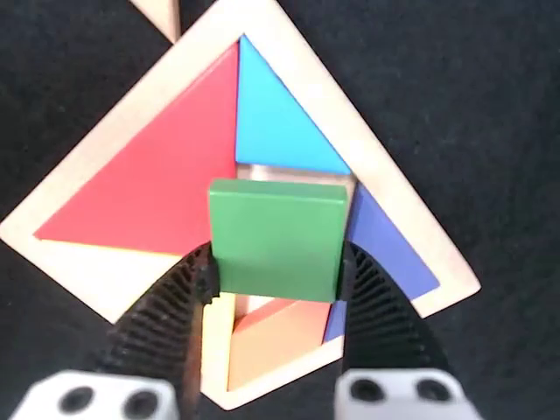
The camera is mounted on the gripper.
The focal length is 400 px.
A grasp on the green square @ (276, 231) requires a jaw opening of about 3.8 cm.
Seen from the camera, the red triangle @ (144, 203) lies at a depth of 13.3 cm.
